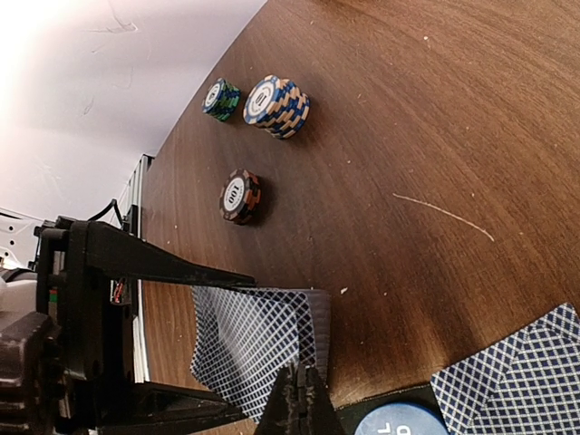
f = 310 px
<question>Find the distance between point (358, 145) and the camera. Round it.</question>
<answer>17 cm</answer>
<question>I need to know: is point (50, 320) nearer the camera than point (231, 137) is? True or false?</question>
<answer>true</answer>
<question>Where along the depth axis is point (75, 169), counting from the camera? Round it.</question>
<answer>51 cm</answer>
<question>In terms of distance to the camera, which is greater: point (146, 420) or point (403, 89)?</question>
<answer>point (403, 89)</answer>
<question>I need to know if point (508, 75) is closer than 20 cm to the camera. True or false?</question>
<answer>true</answer>
<question>Taking depth into account, what's the distance between point (358, 145) and point (403, 89)? Round it.</question>
<answer>4 cm</answer>
